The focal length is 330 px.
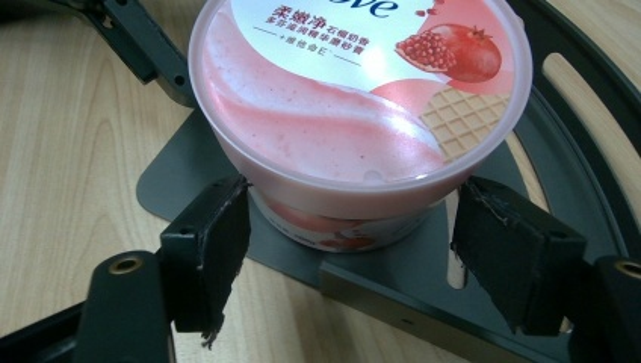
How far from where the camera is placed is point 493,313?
12.8 centimetres

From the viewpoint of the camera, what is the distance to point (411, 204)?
0.076 metres

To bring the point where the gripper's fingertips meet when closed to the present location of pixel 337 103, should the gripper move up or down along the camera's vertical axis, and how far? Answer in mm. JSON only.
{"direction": "up", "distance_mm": 26}

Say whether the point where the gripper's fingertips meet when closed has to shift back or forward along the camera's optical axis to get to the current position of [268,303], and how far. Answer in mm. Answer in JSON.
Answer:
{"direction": "forward", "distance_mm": 20}

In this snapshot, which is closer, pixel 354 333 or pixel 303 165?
pixel 303 165

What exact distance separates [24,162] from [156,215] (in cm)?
8.1

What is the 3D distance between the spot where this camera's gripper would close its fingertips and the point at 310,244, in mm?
27

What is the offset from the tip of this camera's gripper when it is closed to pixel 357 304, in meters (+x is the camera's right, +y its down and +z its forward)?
(0.005, 0.038, 0.010)

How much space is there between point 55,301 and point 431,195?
15.2cm

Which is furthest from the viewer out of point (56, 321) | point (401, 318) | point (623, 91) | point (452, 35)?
point (623, 91)

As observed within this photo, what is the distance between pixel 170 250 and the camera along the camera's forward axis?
0.208 feet

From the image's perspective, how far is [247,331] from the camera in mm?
128

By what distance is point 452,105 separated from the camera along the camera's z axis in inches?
2.89

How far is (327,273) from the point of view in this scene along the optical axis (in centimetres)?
10.2

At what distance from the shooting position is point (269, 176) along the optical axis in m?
0.072

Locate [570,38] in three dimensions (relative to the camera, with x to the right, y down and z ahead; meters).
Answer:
(0.120, -0.069, 0.156)

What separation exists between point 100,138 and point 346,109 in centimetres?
15.6

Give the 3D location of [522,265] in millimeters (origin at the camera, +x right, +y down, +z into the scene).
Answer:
(44, 18, 70)

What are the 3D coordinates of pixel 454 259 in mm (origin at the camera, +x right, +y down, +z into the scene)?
(57, 33, 139)

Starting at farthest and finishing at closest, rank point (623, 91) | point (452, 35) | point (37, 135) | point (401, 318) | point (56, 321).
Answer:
point (37, 135)
point (623, 91)
point (401, 318)
point (452, 35)
point (56, 321)

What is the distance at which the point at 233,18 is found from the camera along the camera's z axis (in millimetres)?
82

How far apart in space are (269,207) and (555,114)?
0.542ft

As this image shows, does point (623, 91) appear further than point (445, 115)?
Yes

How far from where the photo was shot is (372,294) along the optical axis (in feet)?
0.335

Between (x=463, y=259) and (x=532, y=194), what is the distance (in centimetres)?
8.8

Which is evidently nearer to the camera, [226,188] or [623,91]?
[226,188]

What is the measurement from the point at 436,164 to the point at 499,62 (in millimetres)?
31
